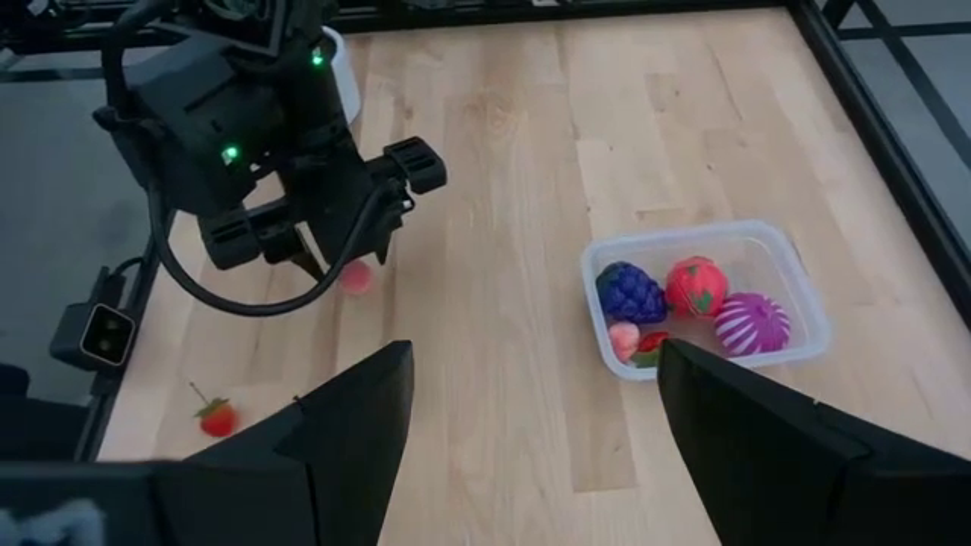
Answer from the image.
> sideways offset the small red strawberry @ column 217, row 416 vs gripper
224 millimeters to the left
> Tool tip moves 100 millimeters along its heading. Still short of the small red strawberry @ column 217, row 416 afterwards?
yes
